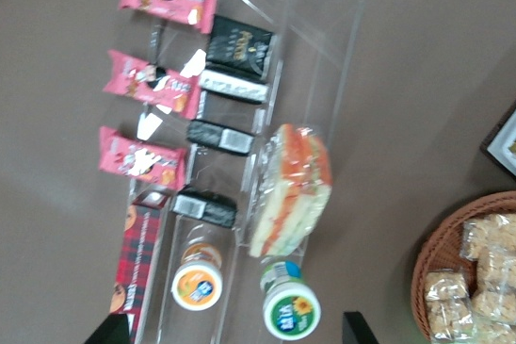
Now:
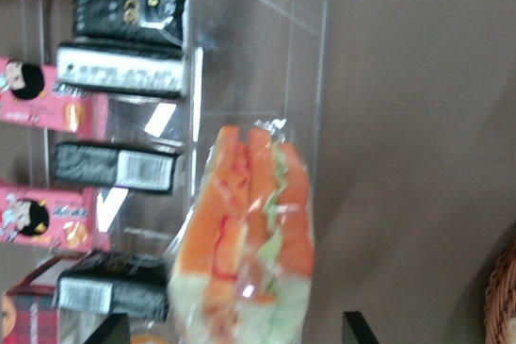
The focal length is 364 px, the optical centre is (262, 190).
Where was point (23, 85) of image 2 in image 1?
[153, 79]
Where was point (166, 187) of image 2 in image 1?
[245, 151]
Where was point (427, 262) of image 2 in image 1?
[383, 231]
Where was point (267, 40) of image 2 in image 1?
[300, 71]
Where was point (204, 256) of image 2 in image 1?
[289, 175]
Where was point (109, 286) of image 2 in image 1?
[204, 203]
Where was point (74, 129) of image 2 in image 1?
[179, 111]
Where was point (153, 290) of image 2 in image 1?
[227, 209]
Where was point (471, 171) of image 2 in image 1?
[418, 174]
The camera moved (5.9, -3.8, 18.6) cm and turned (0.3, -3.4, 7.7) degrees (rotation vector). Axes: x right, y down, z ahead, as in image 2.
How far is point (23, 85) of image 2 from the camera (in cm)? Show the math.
Same point in image 1: (153, 79)
Lens distortion: small
With the camera's turn undone = (153, 79) rotated by (-0.3, 3.4, -7.7) degrees = (163, 97)
Parallax in x = 163 - 23 = 140 px
Pixels from centre = 163 - 262 = -99 px
Depth = (focal length × move right - pixels from centre × move ahead) / parallax = (364 × 5.9 - (-99) × 18.6) / 140 = (2147.6 - (-1841.4)) / 140 = 3989 / 140 = 28.5 cm
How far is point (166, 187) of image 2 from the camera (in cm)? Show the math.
Same point in image 1: (245, 151)
Lens distortion: small
With the camera's turn undone = (245, 151) rotated by (-0.3, 3.4, -7.7) degrees = (262, 154)
Parallax in x = 262 - 166 = 96 px
Pixels from centre = 262 - 262 = 0 px
Depth = (focal length × move right - pixels from centre × move ahead) / parallax = (364 × 5.9 - 0 × 18.6) / 96 = (2147.6 - 0) / 96 = 2147.6 / 96 = 22.4 cm
